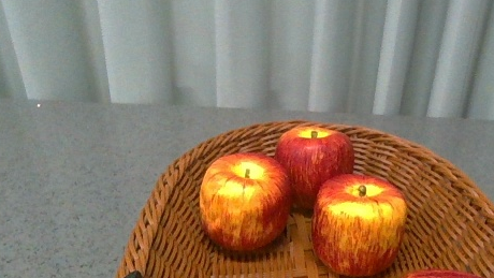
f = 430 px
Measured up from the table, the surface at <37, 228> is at 0 inches.
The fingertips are 6 inches off the table.
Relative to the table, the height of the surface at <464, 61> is 3 inches.
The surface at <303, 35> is 4 inches above the table.
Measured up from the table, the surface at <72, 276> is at 0 inches.
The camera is 9 inches above the table.
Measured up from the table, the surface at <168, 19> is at 5 inches.
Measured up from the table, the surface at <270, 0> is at 6 inches.
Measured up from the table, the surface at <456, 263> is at 1 inch.
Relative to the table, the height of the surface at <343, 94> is 1 inch.
